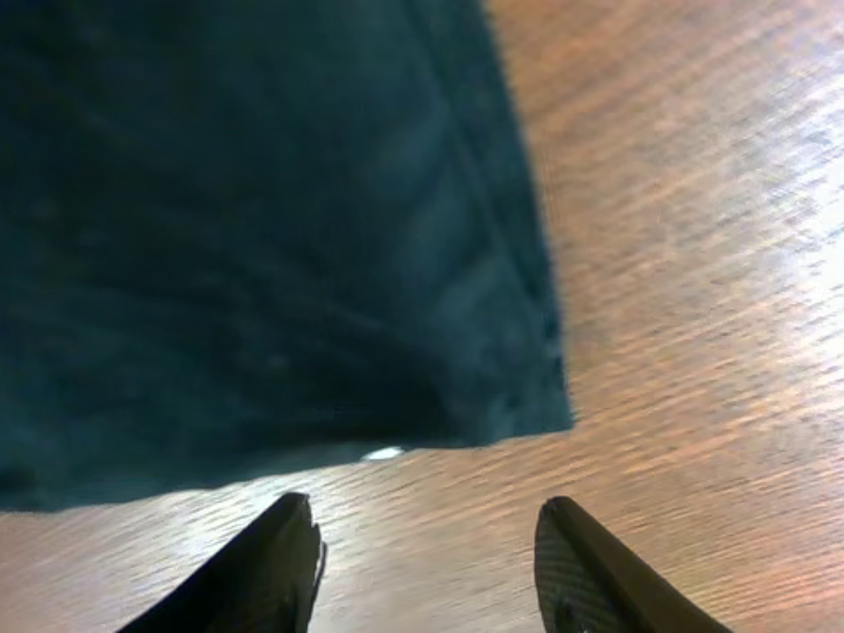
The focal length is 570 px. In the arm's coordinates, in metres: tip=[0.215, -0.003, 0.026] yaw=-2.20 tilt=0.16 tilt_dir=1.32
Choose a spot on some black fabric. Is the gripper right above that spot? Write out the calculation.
Black fabric: pixel (208, 273)
Going straight down, the gripper lands at: (448, 394)
Error right in the picture ~ -0.052 m
Error up in the picture ~ 0.025 m
Picture right, in the arm's axes = (cos(yaw), sin(yaw)) = (cos(-2.20), sin(-2.20)) = (-0.589, -0.808)
Picture up, in the arm's axes = (-sin(yaw), cos(yaw)) = (0.808, -0.589)
Move = error right * picture right + error up * picture up = -0.052 * (-0.589, -0.808) + 0.025 * (0.808, -0.589) = (0.051, 0.027) m
New position = tip + move = (0.215, -0.003) + (0.051, 0.027) = (0.266, 0.024) m
Length of the move = sqrt(0.051**2 + 0.027**2) = 0.058 m
Lined up (within 0.02 m)? 0.058 >= 0.02, so no
